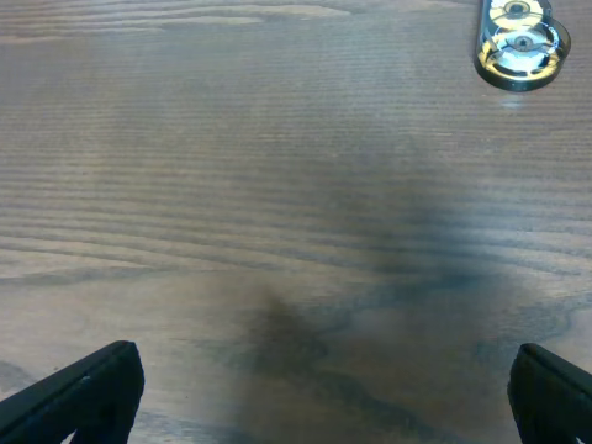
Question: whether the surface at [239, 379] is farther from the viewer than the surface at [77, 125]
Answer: no

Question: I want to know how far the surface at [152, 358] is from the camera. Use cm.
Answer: 18.5cm

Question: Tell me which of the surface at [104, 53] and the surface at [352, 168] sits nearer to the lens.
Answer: the surface at [352, 168]

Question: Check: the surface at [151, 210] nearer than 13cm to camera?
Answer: no

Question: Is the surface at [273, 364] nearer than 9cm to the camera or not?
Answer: no

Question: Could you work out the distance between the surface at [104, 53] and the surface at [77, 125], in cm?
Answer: 6.5cm

